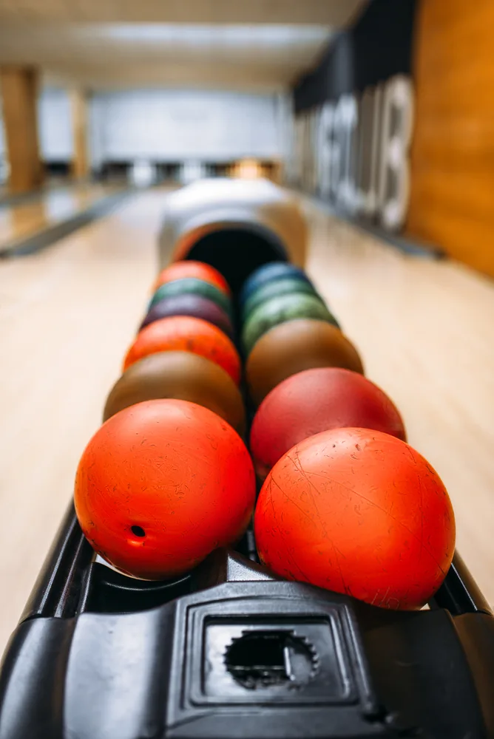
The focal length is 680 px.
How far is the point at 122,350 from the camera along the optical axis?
87.8 inches

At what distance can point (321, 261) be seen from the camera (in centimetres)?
407

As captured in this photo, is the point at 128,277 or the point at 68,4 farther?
the point at 68,4

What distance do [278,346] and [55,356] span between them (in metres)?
1.05

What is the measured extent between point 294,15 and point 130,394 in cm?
506

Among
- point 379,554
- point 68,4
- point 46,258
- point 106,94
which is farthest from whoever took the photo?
point 106,94

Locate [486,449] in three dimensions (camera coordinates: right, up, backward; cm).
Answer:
(53, -18, -152)

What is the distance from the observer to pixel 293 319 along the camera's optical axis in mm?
1552

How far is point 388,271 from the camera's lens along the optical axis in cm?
373

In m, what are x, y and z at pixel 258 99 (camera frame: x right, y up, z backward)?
(0.23, 5.47, -13.84)

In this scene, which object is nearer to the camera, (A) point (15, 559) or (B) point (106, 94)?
(A) point (15, 559)

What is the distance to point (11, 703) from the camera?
0.57m

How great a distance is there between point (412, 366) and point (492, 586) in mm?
1122

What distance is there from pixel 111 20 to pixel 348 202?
275 centimetres

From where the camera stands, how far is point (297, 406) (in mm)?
1060

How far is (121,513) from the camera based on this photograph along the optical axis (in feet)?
2.64

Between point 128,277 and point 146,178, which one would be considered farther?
point 146,178

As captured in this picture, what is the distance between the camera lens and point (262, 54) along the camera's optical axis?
783cm

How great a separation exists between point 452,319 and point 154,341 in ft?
5.29

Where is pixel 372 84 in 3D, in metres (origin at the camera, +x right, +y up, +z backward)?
(1.04, 2.36, -5.66)

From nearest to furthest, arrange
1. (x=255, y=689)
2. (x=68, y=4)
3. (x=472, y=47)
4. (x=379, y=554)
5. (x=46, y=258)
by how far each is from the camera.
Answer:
(x=255, y=689)
(x=379, y=554)
(x=472, y=47)
(x=46, y=258)
(x=68, y=4)

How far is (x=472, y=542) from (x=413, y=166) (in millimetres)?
3988

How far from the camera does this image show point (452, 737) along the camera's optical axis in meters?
0.54
